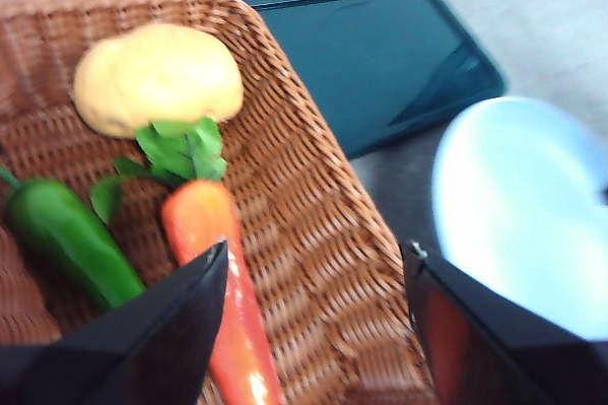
Prompt: With col = 1 - int(2 * x / width), which index would the green pepper at pixel x=47, y=214 get, column 0 or column 1?
(A) column 1
(B) column 0
Response: (A) column 1

Prompt: With the camera turned upside down around its lens axis, which side of the green pepper at pixel x=47, y=214 would the yellow potato be on, left or right?
(A) right
(B) left
Response: (B) left

Prompt: With pixel rows counted downward from the top edge, which has the larger row number, the yellow potato or the green pepper at pixel x=47, y=214?
(A) the yellow potato
(B) the green pepper
Response: (B) the green pepper

Prompt: Which of the green pepper at pixel x=47, y=214 or the yellow potato would a wiper moving downward from the image's top border reach sooner?
(A) the green pepper
(B) the yellow potato
Response: (B) the yellow potato

Prompt: Moving the yellow potato away from the photo's centre by pushing: which side is the pusher on, right or left?
(A) left
(B) right
Response: (B) right

